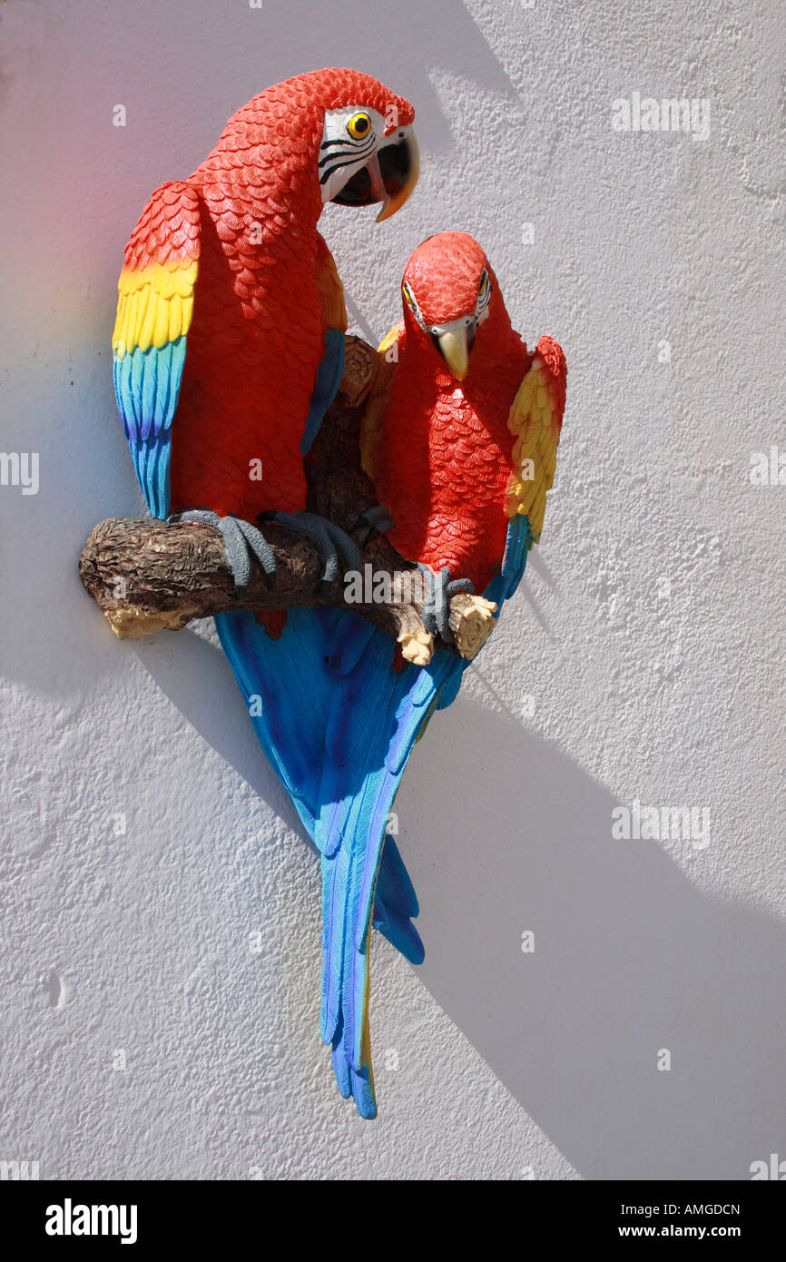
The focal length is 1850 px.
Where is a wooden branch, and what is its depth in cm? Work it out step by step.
Pixel: (204, 581)
Opposite edges: (80, 573), (488, 604)
Size in the image = √((488 − 80)² + (604 − 573)²) = 409 px
True size ≈ 25.3 cm
Distance = focal length × true size ÷ size in the image = 1850 × 25.3 ÷ 409 = 114.4 cm
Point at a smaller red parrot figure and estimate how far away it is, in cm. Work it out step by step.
Pixel: (461, 536)
Opposite edges: (341, 1090), (486, 258)
Size in the image = √((486 − 341)² + (1090 − 258)²) = 845 px
True size ≈ 53.9 cm
Distance = focal length × true size ÷ size in the image = 1850 × 53.9 ÷ 845 = 118.0 cm
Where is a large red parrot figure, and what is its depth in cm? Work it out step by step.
Pixel: (258, 366)
Opposite edges: (270, 88), (390, 934)
Size in the image = √((390 − 270)² + (934 − 88)²) = 854 px
True size ≈ 51.6 cm
Distance = focal length × true size ÷ size in the image = 1850 × 51.6 ÷ 854 = 111.8 cm
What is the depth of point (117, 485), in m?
1.180
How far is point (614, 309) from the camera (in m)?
1.455
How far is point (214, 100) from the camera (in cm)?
121.9
